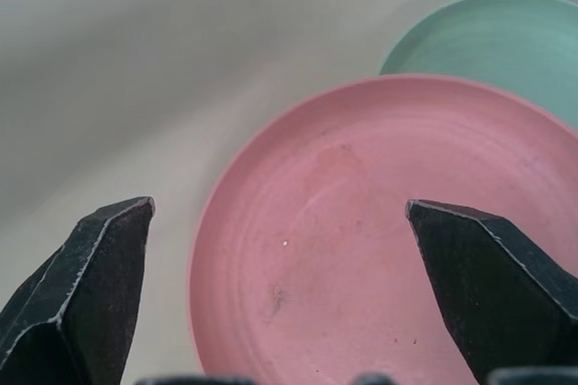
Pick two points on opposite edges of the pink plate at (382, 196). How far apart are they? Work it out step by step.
Physical size ≈ 14.8 cm
Edges: (381, 78), (385, 372)
Size in the image = √((385 - 381)² + (372 - 78)²) = 294 px
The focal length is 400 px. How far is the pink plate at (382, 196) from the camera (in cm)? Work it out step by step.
Depth = focal length × physical size / size in the image = 400 × 14.8 / 294 = 20.1 cm
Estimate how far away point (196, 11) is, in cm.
25.1
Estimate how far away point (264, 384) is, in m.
0.188
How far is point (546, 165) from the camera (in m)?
0.195
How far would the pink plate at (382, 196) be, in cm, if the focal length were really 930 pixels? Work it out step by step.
Depth = focal length × physical size / size in the image = 930 × 14.8 / 294 = 46.8 cm
